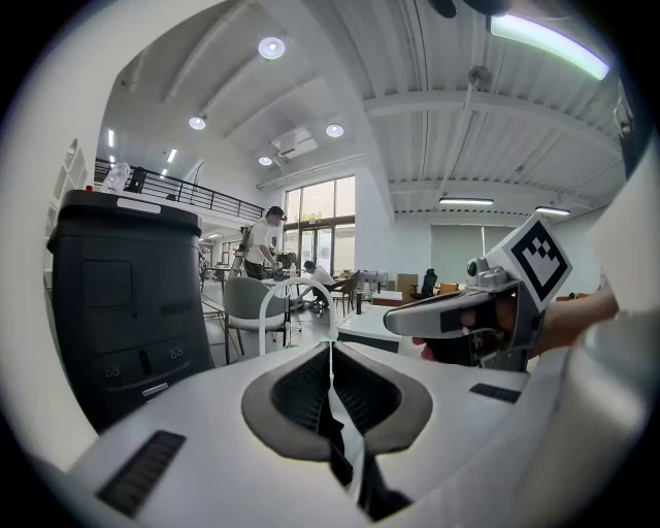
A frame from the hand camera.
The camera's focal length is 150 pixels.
Looking at the spot at (417, 316) and the spot at (305, 190), what sits nearer the lens is the spot at (417, 316).
From the lens, the spot at (411, 259) is about 427 centimeters away.
Measured from the camera, the spot at (463, 244) is 379 centimeters away.
From the viewpoint of this photo, the spot at (199, 193) is 419 centimeters away.
